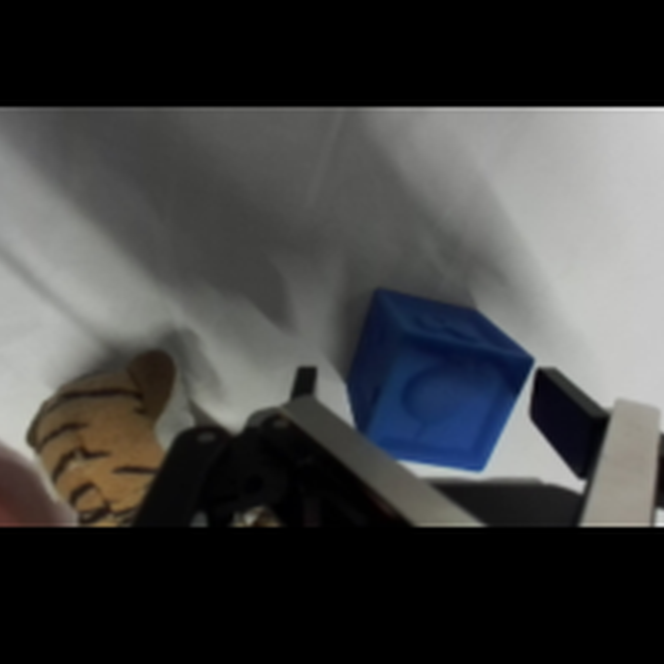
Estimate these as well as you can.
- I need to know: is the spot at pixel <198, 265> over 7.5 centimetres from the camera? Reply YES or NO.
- YES
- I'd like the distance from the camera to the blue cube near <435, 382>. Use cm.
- Around 14.9 centimetres.
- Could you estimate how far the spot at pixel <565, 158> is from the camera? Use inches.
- Somewhere near 6.8 inches.
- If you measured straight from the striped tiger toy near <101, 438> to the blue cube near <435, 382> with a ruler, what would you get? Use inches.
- About 4.7 inches apart.
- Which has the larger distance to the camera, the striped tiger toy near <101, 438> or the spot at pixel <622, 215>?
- the spot at pixel <622, 215>
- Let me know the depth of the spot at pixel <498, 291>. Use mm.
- It's about 193 millimetres away.
